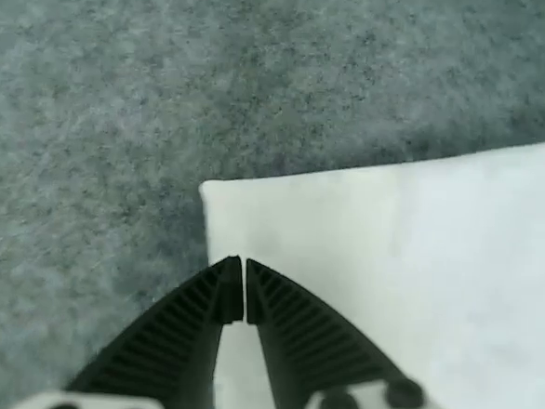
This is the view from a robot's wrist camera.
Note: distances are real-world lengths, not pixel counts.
The spot at pixel (x=104, y=393) lies at a distance from the spot at pixel (x=277, y=335) of about 0.039 m.
The spot at pixel (x=179, y=325) lies at a distance from the spot at pixel (x=260, y=293) of about 0.025 m.
The spot at pixel (x=89, y=376) lies at a distance from the spot at pixel (x=303, y=304) of about 0.051 m.
The spot at pixel (x=179, y=325) lies at roughly 0.099 m from the camera.
The scene depth at the spot at pixel (x=104, y=393) is 0.079 m.
The spot at pixel (x=277, y=335) appears at a camera distance of 0.100 m.
